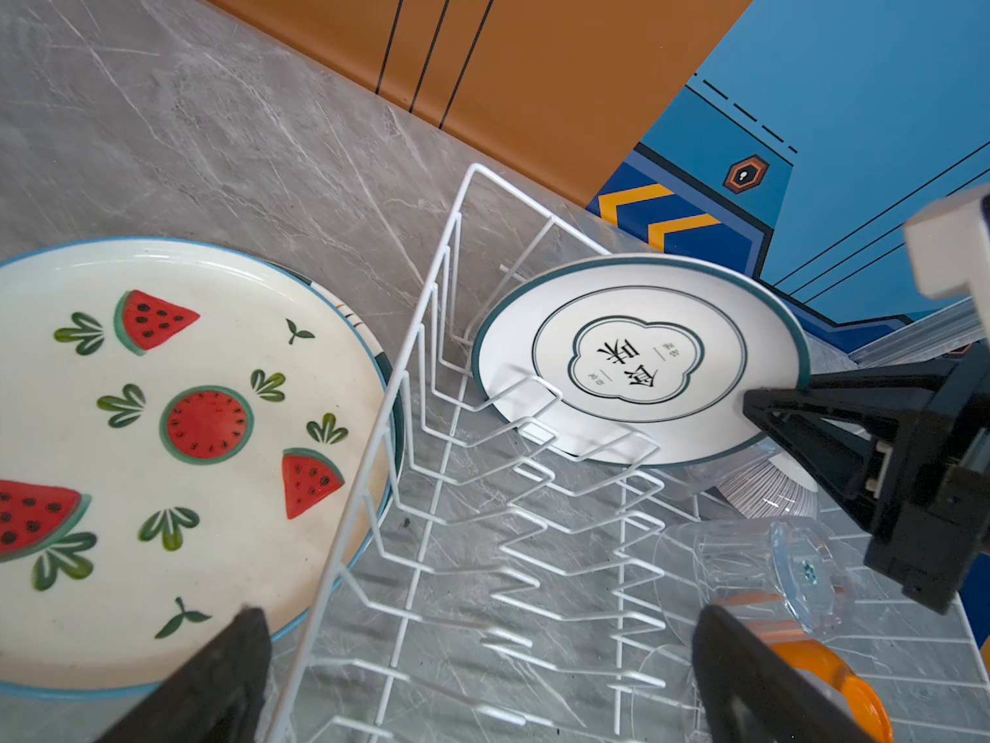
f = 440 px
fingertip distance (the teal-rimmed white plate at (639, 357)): 7.7 inches
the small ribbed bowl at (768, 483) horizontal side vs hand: right
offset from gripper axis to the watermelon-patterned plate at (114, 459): 6.4 inches left / 1.1 inches down
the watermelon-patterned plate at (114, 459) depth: 7.6 inches
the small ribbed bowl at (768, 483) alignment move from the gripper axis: 9.2 inches right / 5.4 inches down
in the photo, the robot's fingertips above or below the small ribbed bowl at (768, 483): below
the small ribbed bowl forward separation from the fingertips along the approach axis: 8.5 inches
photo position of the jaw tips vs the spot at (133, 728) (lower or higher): higher
